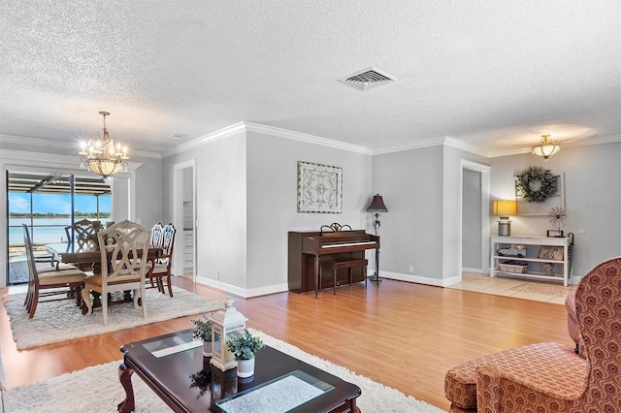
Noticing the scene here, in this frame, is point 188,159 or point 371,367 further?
point 188,159

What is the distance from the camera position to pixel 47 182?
8.21 metres

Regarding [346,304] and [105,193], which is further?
[105,193]

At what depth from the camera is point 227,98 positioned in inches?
160

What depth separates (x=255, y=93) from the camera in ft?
12.8

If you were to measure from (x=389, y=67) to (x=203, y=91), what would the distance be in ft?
6.46

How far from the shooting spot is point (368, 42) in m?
2.72

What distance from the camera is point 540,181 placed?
6.70 m

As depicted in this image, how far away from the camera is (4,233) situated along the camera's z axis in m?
5.90

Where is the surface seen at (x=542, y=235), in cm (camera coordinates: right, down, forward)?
(443, 55, 680)

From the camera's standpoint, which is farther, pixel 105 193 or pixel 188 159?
pixel 105 193

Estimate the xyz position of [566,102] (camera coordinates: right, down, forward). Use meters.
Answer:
(2.98, -1.22, 4.15)

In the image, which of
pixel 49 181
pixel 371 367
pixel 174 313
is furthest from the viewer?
pixel 49 181

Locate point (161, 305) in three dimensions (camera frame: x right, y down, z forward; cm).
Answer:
(-191, 127, 457)

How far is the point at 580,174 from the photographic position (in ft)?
20.7

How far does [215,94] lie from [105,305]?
8.37ft

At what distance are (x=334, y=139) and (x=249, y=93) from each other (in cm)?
261

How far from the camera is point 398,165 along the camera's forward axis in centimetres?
680

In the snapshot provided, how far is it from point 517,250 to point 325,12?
634 centimetres

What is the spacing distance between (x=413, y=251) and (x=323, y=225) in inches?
68.1

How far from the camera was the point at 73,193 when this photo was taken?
291 inches

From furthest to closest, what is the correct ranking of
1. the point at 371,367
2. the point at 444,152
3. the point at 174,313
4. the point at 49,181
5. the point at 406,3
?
1. the point at 49,181
2. the point at 444,152
3. the point at 174,313
4. the point at 371,367
5. the point at 406,3

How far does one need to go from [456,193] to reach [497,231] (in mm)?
1858
